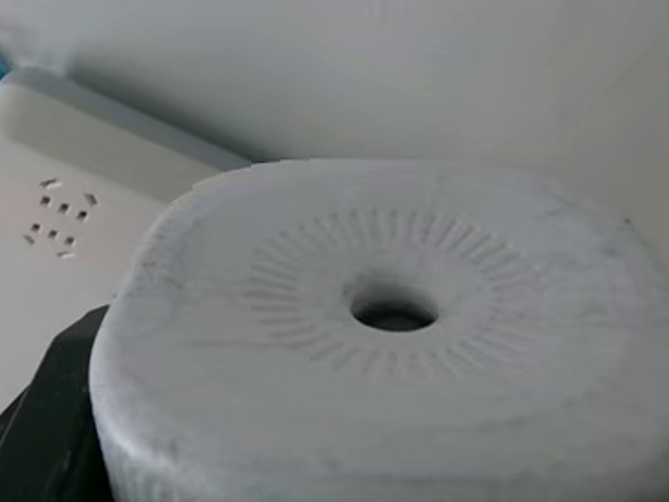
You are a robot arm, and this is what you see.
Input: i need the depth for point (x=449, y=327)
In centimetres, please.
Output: 6.8 cm
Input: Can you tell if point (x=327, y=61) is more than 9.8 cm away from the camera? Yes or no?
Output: yes
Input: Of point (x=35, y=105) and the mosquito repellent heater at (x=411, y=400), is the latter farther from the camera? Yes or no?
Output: no
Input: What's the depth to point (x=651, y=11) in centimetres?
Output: 17.5 cm
